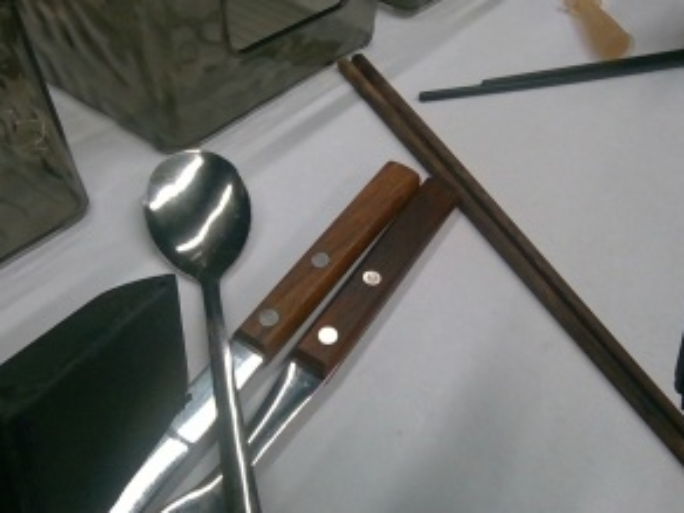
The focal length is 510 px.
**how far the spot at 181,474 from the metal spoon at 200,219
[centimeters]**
8.4 cm

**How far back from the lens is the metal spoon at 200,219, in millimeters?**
179 mm

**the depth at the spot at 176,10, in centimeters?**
17.7 cm

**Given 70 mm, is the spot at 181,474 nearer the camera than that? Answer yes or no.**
no

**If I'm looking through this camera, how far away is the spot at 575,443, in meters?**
0.144 m

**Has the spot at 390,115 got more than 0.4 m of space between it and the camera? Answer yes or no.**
no

